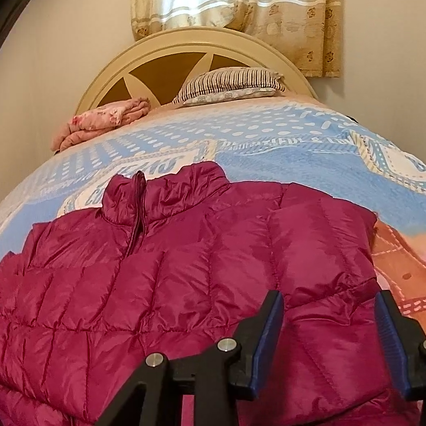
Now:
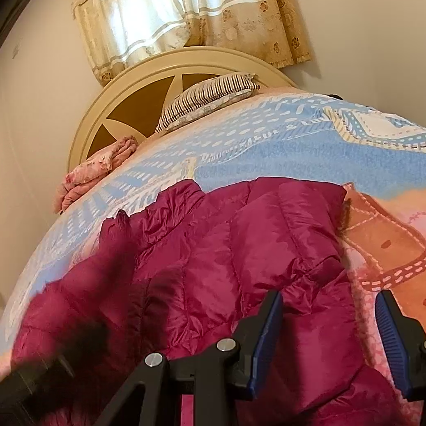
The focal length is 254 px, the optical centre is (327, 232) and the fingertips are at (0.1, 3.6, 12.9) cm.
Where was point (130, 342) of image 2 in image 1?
[139, 314]
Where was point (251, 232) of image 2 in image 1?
[296, 237]
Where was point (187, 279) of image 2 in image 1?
[215, 264]
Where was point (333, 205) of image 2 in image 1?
[368, 230]
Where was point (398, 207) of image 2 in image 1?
[419, 246]
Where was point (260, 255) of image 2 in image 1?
[306, 261]
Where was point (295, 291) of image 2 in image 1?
[337, 302]
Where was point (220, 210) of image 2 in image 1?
[249, 203]
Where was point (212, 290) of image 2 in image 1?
[245, 282]
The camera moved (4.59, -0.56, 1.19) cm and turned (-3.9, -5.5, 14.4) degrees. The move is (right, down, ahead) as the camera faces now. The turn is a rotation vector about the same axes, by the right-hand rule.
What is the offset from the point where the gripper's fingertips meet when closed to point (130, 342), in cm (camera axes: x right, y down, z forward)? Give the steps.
Match in image 1: (139, 314)
Lens distortion: too large to triangulate
Depth by eye ≈ 12.9 cm
Right of the camera ≈ -14.3 cm
Down from the camera ≈ 7.9 cm
Offset = (right, down, depth) - fingertips = (-14.3, 7.9, 12.9) - (0.1, 3.6, 12.9) = (-14.4, 4.3, 0.0) cm
Between the fingers? no
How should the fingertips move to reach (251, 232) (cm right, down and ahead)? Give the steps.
Match in image 1: (296, 237)
Lens distortion: small
Corrected for the turn = (296, 237) rotated by (3.9, 5.5, -14.4) degrees = (320, 224)
Parallax in x = 320 - 251 = 69 px
Pixels from centre = 320 - 327 = -7 px
Depth = (focal length * move right - pixels from centre * move ahead) / parallax = (254 * 4.59 - (-7) * 1.19) / 69 = (1165.86 - (-8.33)) / 69 = 1174.19 / 69 = 17.0 cm
Right of the camera ≈ -5.3 cm
Down from the camera ≈ 0.0 cm
Offset = (right, down, depth) - fingertips = (-5.3, 0.0, 17.0) - (0.1, 3.6, 12.9) = (-5.4, -3.6, 4.1) cm
Between the fingers? no
